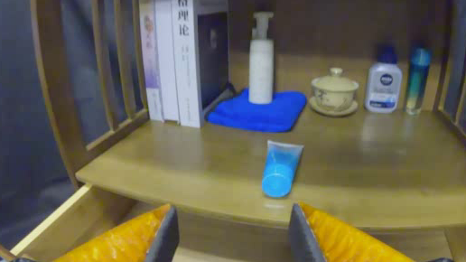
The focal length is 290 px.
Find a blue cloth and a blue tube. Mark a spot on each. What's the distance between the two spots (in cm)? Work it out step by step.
Blue cloth: at (258, 112), depth ≈ 47.1 cm
Blue tube: at (280, 168), depth ≈ 28.9 cm
Gap across the image ≈ 5.5 cm
Depth gap = 47.1 - 28.9 = 18.2 cm
Total distance = √(gap across the image² + depth gap²) = √(5.5² + 18.2²) = 19.0 cm
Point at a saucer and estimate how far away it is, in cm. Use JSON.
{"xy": [340, 113], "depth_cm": 47.4}
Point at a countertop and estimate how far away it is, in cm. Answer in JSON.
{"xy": [377, 172], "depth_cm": 31.0}
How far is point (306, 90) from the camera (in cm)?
54.9
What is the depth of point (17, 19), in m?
0.84
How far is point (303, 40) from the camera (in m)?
0.52
